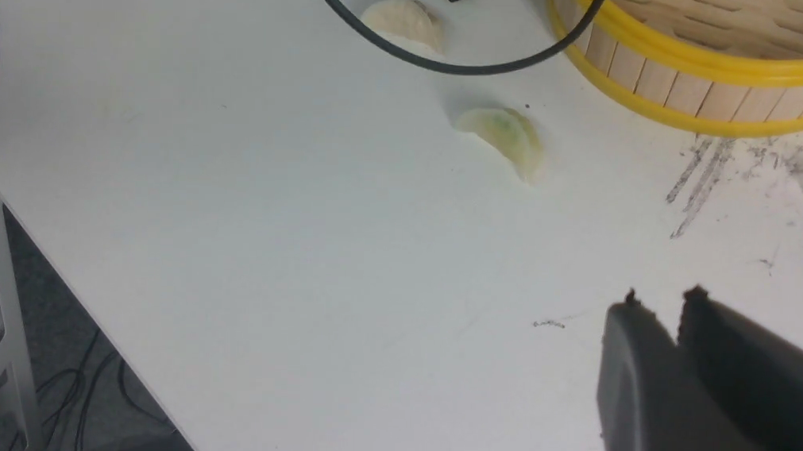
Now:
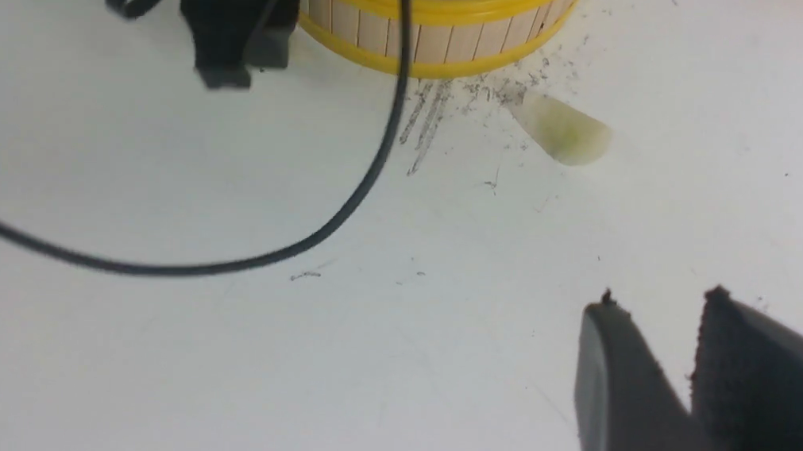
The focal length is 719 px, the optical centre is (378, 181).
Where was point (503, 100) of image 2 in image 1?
[793, 170]
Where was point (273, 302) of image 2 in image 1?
[512, 344]
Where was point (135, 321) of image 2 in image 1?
[380, 335]
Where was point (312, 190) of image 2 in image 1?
[565, 237]
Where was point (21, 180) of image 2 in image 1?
[295, 183]
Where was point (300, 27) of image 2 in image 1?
[572, 64]
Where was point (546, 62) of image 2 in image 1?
out of view
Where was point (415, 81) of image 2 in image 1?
[691, 135]
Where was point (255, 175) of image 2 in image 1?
[508, 211]
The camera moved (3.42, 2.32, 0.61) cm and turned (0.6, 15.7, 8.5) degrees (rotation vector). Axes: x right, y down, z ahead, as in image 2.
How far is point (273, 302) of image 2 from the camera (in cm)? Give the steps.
In image 1: (512, 344)
Lens distortion: small
Without the rotation = (512, 344) rotated by (-0.6, -15.7, -8.5) degrees = (337, 342)
Parallax in x = 337 - 273 = 64 px
Pixels from centre = 337 - 378 = -41 px
Depth = (focal length * move right - pixels from centre * move ahead) / parallax = (719 * 3.42 - (-41) * 0.61) / 64 = (2458.98 - (-25.01)) / 64 = 2483.99 / 64 = 38.8 cm
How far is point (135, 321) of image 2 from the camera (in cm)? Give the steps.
In image 1: (380, 335)
Lens distortion: small
Without the rotation = (380, 335) rotated by (-0.6, -15.7, -8.5) degrees = (203, 361)
Parallax in x = 203 - 135 = 68 px
Pixels from centre = 203 - 378 = -175 px
Depth = (focal length * move right - pixels from centre * move ahead) / parallax = (719 * 3.42 - (-175) * 0.61) / 68 = (2458.98 - (-106.75)) / 68 = 2565.73 / 68 = 37.7 cm
